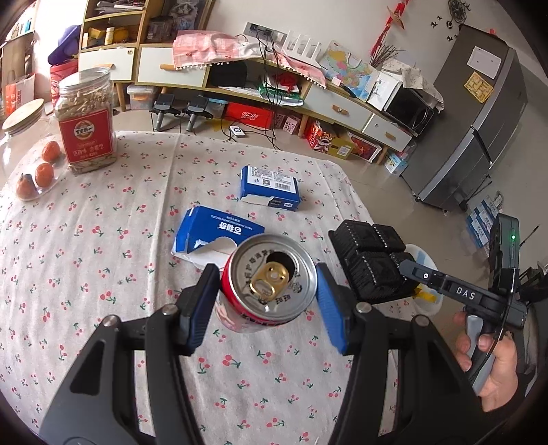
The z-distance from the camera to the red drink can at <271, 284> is 10.4 centimetres.
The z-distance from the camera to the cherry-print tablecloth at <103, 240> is 19.5 centimetres.
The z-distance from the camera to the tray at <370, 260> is 20.4 centimetres.
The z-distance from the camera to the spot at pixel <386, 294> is 19.5 centimetres.
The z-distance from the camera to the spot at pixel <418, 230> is 112.8 centimetres.
